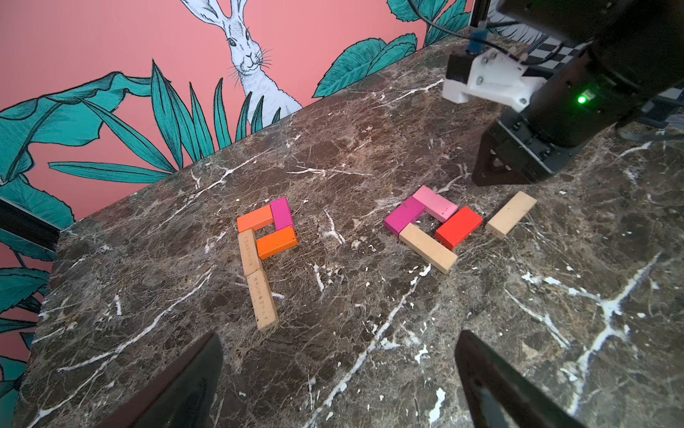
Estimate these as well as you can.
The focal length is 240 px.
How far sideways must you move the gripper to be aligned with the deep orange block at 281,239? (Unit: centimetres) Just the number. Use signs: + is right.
-8.4
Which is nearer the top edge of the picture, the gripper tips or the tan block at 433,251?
The tan block at 433,251
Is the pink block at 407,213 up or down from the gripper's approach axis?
down
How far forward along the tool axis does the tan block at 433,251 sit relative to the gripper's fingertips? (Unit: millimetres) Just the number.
197
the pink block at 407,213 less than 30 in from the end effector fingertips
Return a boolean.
True
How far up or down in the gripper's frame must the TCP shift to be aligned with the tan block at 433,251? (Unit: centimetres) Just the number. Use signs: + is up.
-10.5
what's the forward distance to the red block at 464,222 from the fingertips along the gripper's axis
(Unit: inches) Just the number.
9.0
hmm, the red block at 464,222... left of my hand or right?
right
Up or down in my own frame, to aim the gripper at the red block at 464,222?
down
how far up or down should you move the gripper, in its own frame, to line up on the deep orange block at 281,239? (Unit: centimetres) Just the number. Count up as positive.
-12.1
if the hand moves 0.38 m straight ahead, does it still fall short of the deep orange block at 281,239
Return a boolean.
False
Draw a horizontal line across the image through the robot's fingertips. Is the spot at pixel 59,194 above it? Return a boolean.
True
